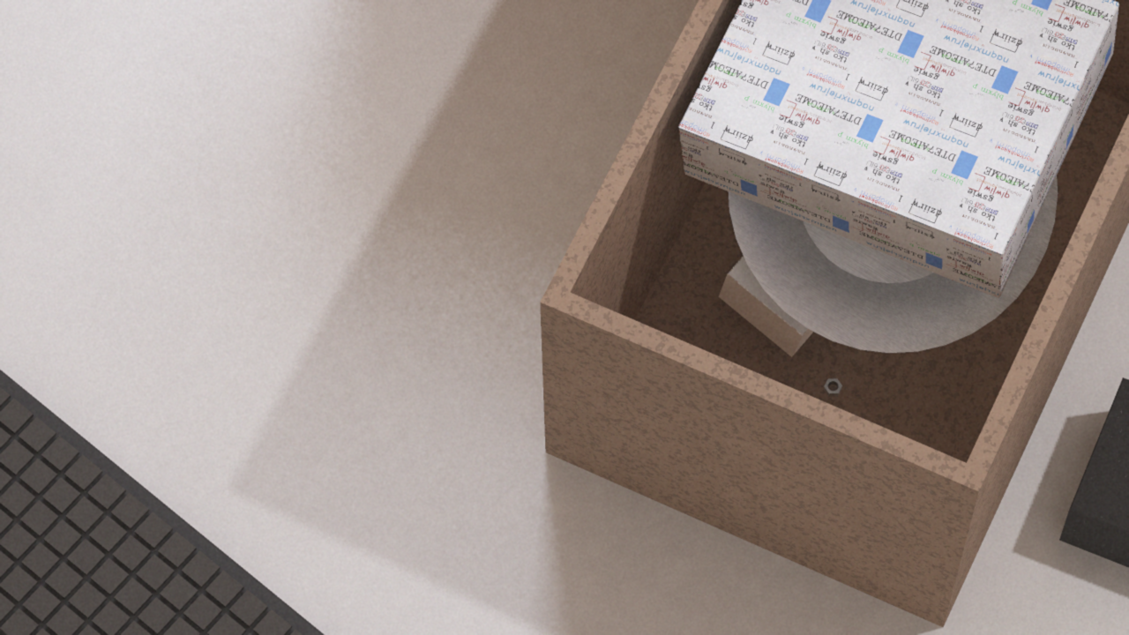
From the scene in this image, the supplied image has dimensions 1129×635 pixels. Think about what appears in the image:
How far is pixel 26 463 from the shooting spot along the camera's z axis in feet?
7.143

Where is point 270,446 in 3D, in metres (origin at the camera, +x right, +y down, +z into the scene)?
(-0.177, 0.078, 2.198)

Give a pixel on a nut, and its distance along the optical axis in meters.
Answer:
(836,384), 2.206 meters

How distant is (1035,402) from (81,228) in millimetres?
602

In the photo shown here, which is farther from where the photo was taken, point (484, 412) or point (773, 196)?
point (484, 412)

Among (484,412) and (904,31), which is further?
(484,412)

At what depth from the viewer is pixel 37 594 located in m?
2.143

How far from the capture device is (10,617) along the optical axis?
213.7 cm

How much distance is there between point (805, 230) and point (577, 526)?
0.737 feet

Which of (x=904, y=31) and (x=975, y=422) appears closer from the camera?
(x=904, y=31)

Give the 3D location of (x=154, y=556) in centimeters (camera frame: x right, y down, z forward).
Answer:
(-24.2, 14.1, 215.2)

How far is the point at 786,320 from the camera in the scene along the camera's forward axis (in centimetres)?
212.7

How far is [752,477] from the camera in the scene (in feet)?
6.816

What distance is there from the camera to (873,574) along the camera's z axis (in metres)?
2.124

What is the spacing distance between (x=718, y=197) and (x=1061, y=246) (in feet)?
0.700

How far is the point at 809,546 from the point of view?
83.92 inches

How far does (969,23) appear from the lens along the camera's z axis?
205.5cm

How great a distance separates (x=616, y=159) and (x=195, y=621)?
377mm
